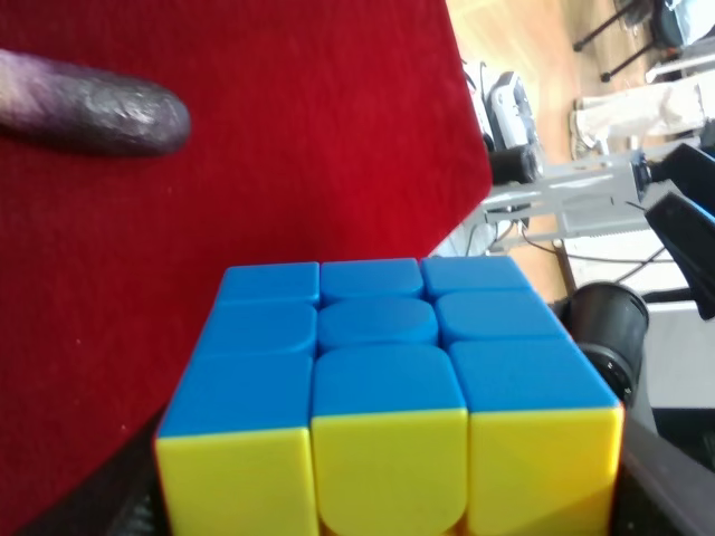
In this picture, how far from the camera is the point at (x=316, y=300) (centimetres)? I'd say 10.3 cm.
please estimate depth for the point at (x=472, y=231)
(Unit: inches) It's roughly 54.7 in from the lens.
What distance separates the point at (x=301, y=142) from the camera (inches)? It's roughly 21.7 in from the lens.
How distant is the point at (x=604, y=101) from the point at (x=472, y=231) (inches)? Around 135.2 in.
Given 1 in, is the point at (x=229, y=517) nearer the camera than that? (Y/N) N
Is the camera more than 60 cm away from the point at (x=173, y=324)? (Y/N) N
